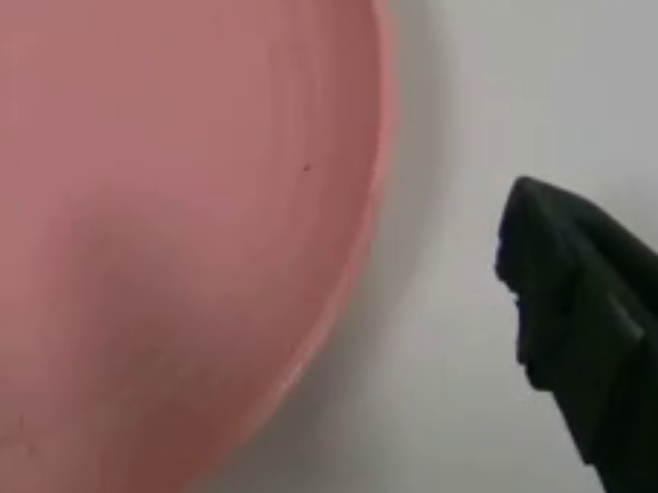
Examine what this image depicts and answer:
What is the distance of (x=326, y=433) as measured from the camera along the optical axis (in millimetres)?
165

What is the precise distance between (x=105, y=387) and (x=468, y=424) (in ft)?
0.201

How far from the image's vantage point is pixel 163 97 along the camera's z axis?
17.3 centimetres

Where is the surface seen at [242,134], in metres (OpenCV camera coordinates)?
(-0.016, -0.019, 0.167)

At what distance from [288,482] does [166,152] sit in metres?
0.062

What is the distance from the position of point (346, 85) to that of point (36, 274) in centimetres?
6.5

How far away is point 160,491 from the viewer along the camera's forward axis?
145 millimetres

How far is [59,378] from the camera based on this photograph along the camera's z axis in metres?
0.163

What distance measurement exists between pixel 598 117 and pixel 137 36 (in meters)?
0.083

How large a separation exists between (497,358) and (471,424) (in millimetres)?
12

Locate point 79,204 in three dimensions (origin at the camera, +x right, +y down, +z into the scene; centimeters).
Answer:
(-4.7, -0.8, 17.1)

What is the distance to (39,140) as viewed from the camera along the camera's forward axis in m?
0.174

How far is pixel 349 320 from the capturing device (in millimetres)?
170

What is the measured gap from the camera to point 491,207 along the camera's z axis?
17.5cm

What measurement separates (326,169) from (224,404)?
42 mm

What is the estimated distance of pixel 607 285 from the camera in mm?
110

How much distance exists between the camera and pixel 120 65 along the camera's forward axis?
175 millimetres

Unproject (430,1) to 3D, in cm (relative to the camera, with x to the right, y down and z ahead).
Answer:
(1.7, -4.5, 18.3)
